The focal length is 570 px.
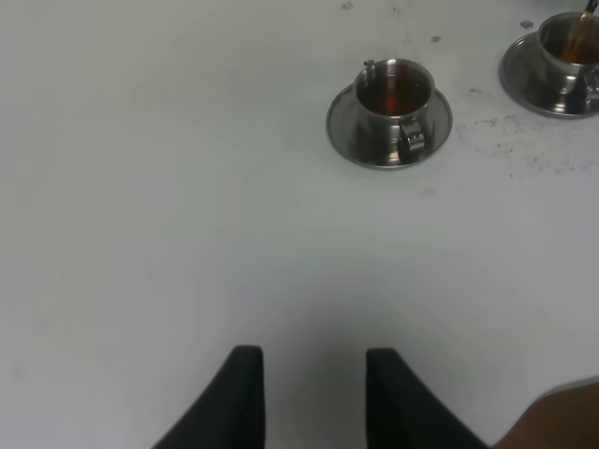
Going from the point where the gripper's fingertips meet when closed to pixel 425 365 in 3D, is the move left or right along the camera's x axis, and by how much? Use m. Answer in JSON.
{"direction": "right", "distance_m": 0.071}

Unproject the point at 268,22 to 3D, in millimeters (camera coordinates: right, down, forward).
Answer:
(-34, -192, 534)

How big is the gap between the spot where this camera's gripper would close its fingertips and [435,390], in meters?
0.240

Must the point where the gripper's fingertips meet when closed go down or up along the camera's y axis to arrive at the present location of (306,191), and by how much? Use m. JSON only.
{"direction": "up", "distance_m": 0.058}

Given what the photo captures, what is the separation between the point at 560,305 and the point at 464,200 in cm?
9.6

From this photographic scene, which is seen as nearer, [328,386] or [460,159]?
[328,386]

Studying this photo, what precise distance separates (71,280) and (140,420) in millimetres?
119

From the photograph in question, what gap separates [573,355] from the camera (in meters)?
0.345

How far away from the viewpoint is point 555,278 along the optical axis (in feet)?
1.218

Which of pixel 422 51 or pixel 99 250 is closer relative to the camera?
pixel 99 250

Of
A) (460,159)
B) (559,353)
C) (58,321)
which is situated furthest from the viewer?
(460,159)

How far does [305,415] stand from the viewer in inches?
13.46

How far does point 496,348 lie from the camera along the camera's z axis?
0.351 m

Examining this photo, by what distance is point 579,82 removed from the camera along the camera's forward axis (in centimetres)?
42.7

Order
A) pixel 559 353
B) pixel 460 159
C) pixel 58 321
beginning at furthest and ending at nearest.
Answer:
pixel 460 159, pixel 58 321, pixel 559 353

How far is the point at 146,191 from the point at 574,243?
0.312m

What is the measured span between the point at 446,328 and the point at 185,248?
190 mm

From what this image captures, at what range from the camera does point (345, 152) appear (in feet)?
1.441

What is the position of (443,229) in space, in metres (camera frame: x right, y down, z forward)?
(0.097, 0.001, 0.399)

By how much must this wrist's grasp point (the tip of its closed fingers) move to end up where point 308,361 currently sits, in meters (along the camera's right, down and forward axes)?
(-0.001, 0.054, 0.235)

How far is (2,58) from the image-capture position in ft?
1.788

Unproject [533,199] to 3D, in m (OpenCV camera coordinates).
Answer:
(0.162, -0.020, 0.404)

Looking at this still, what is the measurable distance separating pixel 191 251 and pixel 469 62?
28.0 centimetres

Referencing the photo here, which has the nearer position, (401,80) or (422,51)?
(401,80)

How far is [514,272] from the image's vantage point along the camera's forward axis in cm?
37.6

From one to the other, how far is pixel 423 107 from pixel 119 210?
23.9 cm

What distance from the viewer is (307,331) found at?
36.9cm
